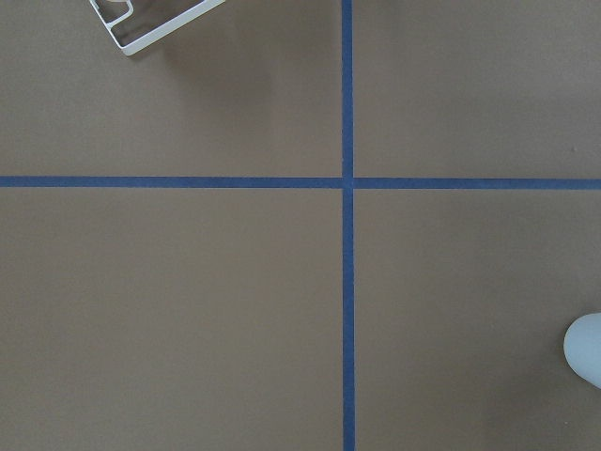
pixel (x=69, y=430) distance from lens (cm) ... 37.0
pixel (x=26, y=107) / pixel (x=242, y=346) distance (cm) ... 29.3
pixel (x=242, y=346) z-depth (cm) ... 37.7
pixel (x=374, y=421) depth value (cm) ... 37.1
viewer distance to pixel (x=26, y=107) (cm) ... 39.8
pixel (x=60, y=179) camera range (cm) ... 39.1
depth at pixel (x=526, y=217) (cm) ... 38.8
